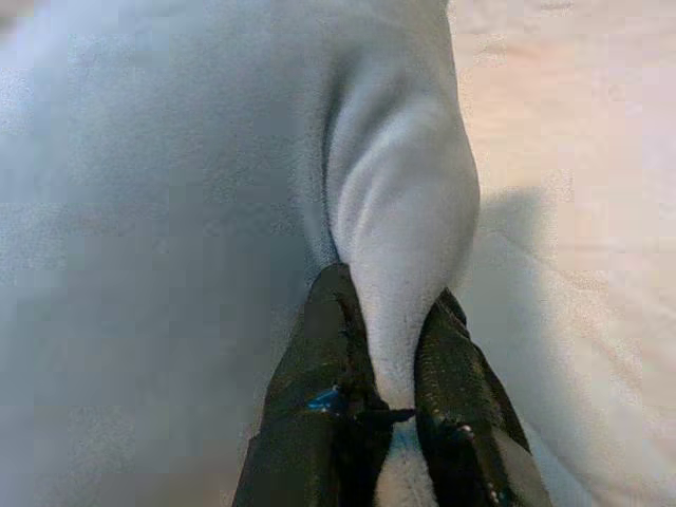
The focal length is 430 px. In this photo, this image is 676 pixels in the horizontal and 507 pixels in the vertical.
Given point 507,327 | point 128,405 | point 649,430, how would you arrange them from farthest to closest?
point 507,327, point 649,430, point 128,405

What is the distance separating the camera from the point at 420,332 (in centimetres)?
6.9

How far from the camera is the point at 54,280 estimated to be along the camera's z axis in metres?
0.096

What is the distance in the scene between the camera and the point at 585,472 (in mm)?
215

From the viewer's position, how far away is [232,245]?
9.8 cm

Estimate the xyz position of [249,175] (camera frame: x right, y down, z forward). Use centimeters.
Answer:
(-2.0, -1.7, 9.8)

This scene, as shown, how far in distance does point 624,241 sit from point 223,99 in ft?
0.952

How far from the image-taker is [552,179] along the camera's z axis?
360 mm

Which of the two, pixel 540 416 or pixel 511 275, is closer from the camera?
pixel 540 416

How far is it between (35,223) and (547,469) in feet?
0.820

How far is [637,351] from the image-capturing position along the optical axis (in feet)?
0.770

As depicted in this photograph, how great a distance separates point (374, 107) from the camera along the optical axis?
3.69 inches

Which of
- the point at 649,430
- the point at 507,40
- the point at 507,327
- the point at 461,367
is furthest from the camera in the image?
the point at 507,40

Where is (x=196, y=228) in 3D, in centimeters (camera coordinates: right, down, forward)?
(-3.2, -0.5, 9.7)

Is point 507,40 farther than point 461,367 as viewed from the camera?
Yes

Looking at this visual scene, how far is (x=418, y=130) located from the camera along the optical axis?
0.296 feet

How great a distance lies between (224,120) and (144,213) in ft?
0.091

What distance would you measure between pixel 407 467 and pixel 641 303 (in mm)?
255

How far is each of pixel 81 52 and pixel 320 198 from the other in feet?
0.233

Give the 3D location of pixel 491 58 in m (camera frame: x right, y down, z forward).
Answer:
(0.197, -0.243, 0.543)

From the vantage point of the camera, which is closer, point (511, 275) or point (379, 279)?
point (379, 279)

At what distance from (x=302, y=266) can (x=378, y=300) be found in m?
0.032

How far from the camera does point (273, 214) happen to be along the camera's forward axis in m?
0.099
